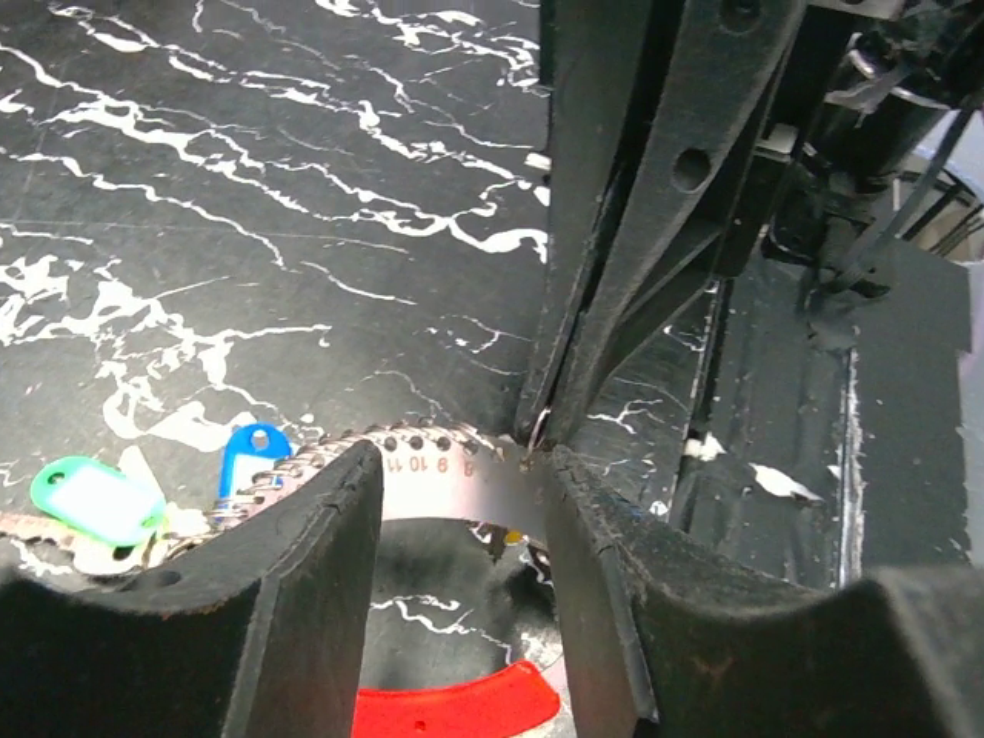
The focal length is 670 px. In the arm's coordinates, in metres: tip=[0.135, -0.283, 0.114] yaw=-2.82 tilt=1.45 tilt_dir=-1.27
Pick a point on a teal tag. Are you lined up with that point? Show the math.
Teal tag: at (109, 506)
Where the gripper would land if it went straight down: (414, 579)
Offset right in the image: about -0.105 m
Offset up in the image: about 0.017 m
Image right, in the arm's axes = (cos(yaw), sin(yaw)) = (cos(-2.82), sin(-2.82)) = (-0.949, -0.316)
Image up, in the arm's axes = (-sin(yaw), cos(yaw)) = (0.316, -0.949)
Move = offset right * image right + offset up * image up = -0.105 * (-0.949, -0.316) + 0.017 * (0.316, -0.949) = (0.105, 0.017) m
Target = tip + move = (0.135, -0.283) + (0.105, 0.017) = (0.240, -0.266) m
Length of the move = sqrt(0.105^2 + 0.017^2) = 0.106 m
Lined up (within 0.02 m)? 0.106 >= 0.02, so no
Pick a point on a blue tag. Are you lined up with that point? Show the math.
Blue tag: at (259, 446)
Where the gripper would land if it went straight down: (414, 579)
Offset right in the image: about -0.060 m
Offset up in the image: about 0.042 m
Image right, in the arm's axes = (cos(yaw), sin(yaw)) = (cos(-2.82), sin(-2.82)) = (-0.949, -0.316)
Image up, in the arm's axes = (-sin(yaw), cos(yaw)) = (0.316, -0.949)
Move = offset right * image right + offset up * image up = -0.060 * (-0.949, -0.316) + 0.042 * (0.316, -0.949) = (0.070, -0.021) m
Target = tip + move = (0.135, -0.283) + (0.070, -0.021) = (0.205, -0.304) m
Length of the move = sqrt(0.070^2 + (-0.021)^2) = 0.073 m
Lined up (within 0.02 m)? 0.073 >= 0.02, so no
